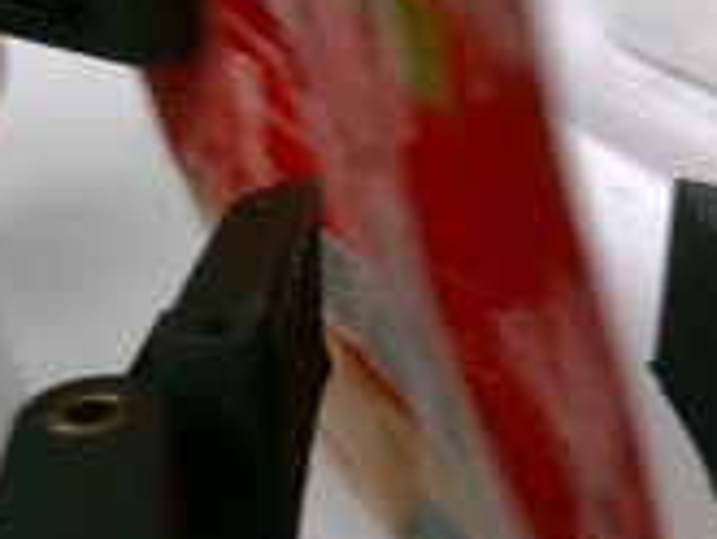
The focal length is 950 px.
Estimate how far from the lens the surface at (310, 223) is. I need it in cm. About 9.5 cm.
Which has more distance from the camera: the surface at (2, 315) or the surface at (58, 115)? The surface at (58, 115).
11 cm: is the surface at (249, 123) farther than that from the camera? Yes.
